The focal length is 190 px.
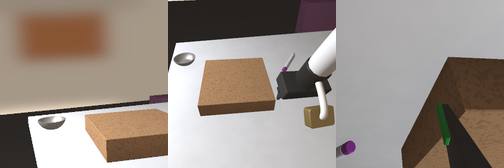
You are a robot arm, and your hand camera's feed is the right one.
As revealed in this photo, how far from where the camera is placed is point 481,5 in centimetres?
11.1

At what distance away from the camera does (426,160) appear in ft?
0.69

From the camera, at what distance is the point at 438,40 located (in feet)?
0.42

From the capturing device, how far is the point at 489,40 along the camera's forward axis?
0.14 m

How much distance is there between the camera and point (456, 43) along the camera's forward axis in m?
0.13

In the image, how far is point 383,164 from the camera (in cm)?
39.4
